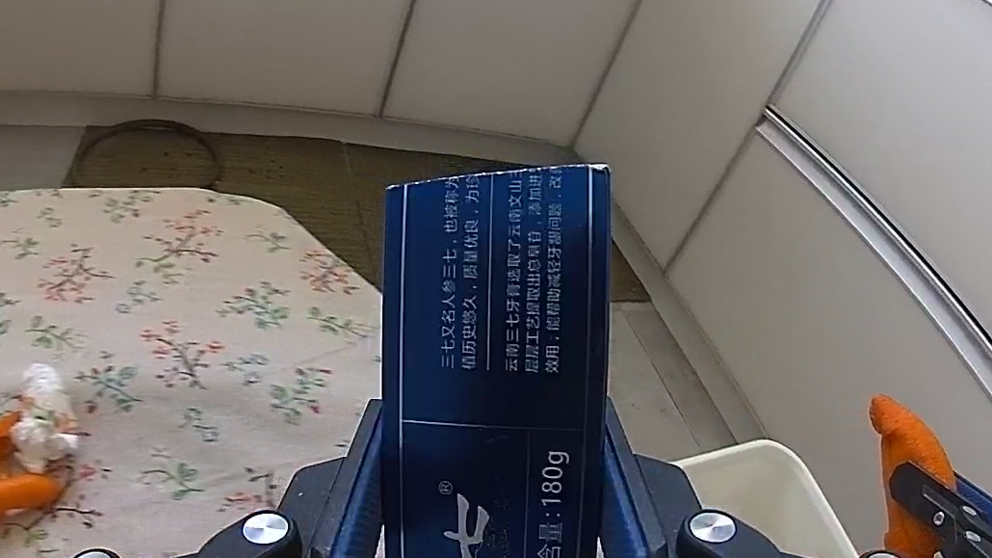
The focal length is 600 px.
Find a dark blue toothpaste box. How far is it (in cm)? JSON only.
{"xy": [495, 308], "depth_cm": 10.2}
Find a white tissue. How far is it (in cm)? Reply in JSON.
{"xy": [46, 431], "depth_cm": 24.4}
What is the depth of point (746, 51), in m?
0.783
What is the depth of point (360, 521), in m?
0.085
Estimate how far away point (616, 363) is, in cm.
89.1
